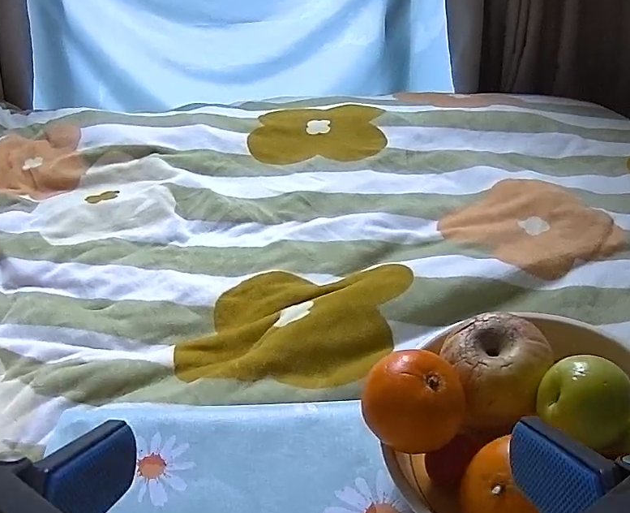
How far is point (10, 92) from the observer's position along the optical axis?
1463 millimetres

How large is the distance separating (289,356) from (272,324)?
0.225 feet

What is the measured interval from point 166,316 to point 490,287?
42.2cm

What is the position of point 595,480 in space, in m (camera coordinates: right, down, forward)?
(0.050, 0.040, 0.095)

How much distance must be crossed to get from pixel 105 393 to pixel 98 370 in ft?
0.119

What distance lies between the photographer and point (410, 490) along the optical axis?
0.972 feet

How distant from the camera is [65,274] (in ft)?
2.801

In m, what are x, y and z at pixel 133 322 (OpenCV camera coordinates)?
(-0.239, 0.085, 0.768)

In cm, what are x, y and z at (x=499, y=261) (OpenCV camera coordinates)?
(25.3, 0.6, 80.3)

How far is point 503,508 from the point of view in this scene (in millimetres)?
270

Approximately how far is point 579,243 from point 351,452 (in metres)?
0.625

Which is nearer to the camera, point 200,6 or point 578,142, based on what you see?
point 578,142

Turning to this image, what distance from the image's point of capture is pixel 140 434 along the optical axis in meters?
0.378

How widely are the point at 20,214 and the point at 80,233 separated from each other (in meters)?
0.165

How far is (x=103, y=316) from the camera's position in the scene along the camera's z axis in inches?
30.71

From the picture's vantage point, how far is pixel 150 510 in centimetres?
33.0

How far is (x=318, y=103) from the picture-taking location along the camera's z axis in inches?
50.42

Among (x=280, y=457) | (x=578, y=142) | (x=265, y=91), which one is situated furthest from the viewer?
(x=265, y=91)

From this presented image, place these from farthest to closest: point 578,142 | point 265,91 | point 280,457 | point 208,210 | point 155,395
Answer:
point 265,91 > point 578,142 > point 208,210 > point 155,395 > point 280,457

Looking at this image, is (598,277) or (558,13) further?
(558,13)

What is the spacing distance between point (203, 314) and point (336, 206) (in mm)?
300

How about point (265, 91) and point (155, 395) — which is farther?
point (265, 91)

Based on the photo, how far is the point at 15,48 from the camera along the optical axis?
140.2 centimetres
